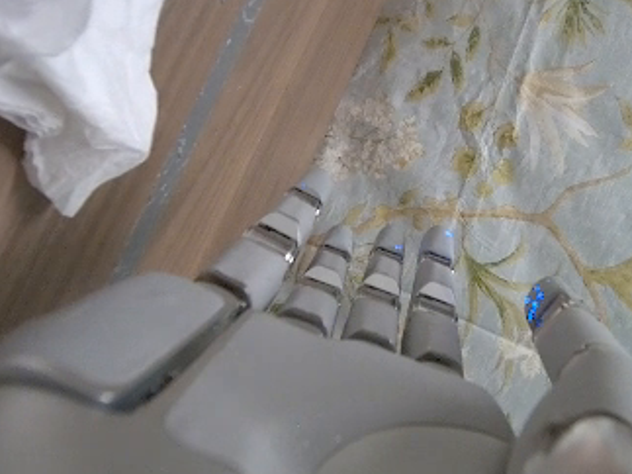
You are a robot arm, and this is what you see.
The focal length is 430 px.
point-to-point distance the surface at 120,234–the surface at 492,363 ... 379 millimeters.
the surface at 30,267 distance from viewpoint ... 193 millimeters.
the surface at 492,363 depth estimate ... 448 millimeters.
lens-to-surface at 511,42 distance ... 460 millimeters.
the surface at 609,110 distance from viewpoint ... 423 millimeters.
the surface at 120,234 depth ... 237 millimeters.
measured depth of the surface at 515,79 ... 455 millimeters.
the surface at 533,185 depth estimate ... 444 millimeters.
